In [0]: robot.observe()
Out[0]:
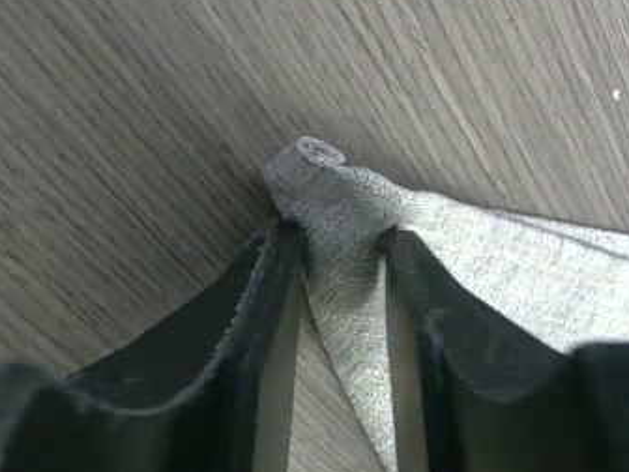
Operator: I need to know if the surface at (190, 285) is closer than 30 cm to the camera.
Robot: yep
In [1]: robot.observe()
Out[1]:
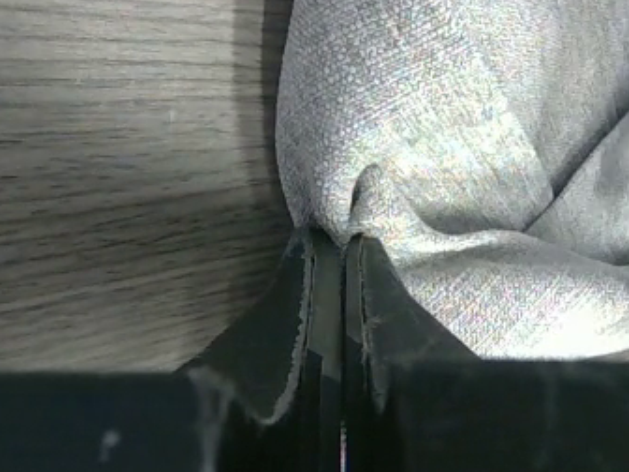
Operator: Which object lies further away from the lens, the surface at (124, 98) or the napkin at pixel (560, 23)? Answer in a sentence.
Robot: The napkin at pixel (560, 23) is further away.
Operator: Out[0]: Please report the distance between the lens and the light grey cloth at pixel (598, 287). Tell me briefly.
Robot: About 21.7 cm from the camera.
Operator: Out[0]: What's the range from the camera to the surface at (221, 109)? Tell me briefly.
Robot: 13.9 cm.
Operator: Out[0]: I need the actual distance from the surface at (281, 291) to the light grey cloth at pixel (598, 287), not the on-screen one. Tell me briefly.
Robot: Approximately 13.3 cm.
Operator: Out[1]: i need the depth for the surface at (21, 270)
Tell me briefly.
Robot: Depth: 11.9 cm.
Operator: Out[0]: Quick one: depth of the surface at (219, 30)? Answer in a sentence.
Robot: The surface at (219, 30) sits about 13.4 cm away.
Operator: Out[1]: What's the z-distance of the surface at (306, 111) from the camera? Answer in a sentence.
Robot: The camera is 13.3 cm from the surface at (306, 111).
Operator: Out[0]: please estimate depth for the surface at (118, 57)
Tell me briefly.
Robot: Maybe 12.6 cm.
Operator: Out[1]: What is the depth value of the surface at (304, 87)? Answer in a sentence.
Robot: I'd estimate 13.2 cm.
